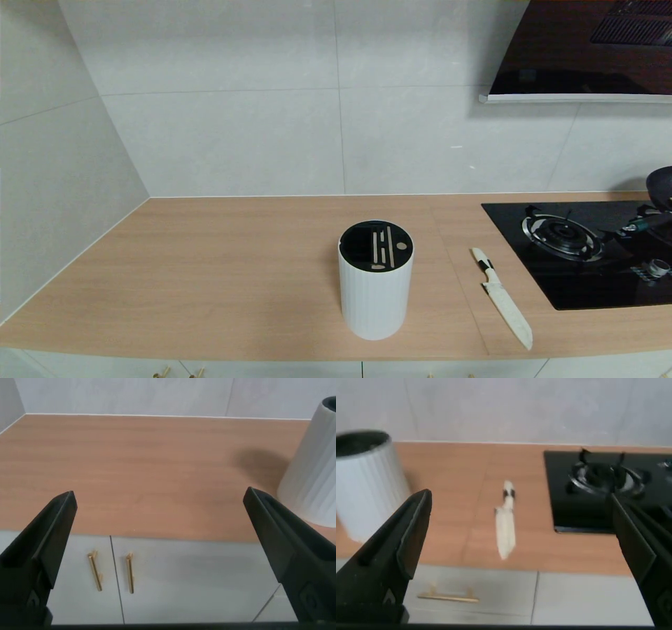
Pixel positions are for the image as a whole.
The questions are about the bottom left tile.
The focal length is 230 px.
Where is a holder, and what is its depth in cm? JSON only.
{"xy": [331, 461], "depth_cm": 36.6}
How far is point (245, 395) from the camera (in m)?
0.792
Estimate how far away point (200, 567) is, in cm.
50.5
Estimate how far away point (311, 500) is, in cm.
41.6
